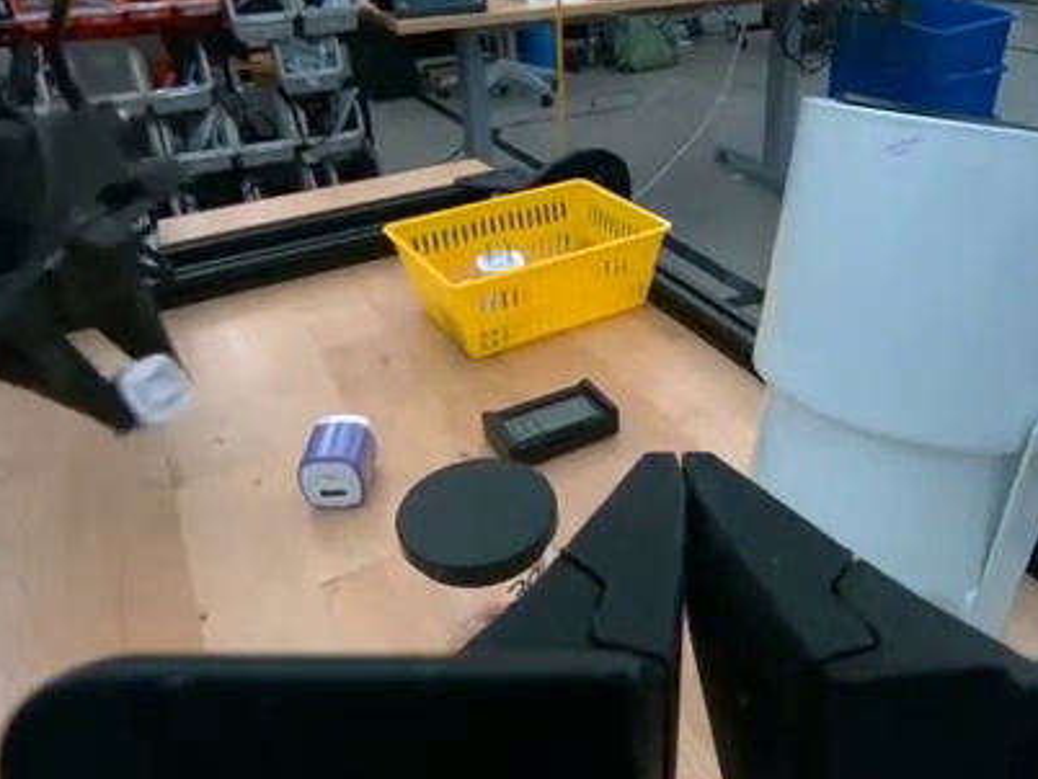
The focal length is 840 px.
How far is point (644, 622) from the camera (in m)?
0.06
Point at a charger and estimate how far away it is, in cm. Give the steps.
Pixel: (153, 390)
Edges: (125, 404), (182, 369)
Apparent size = sqrt((182 - 125)^2 + (404 - 369)^2) = 67 px
True size: about 3.1 cm
Distance = focal length * true size / apparent size = 840 * 3.1 / 67 = 38.9 cm
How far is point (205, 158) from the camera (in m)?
1.96
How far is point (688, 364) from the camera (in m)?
0.49
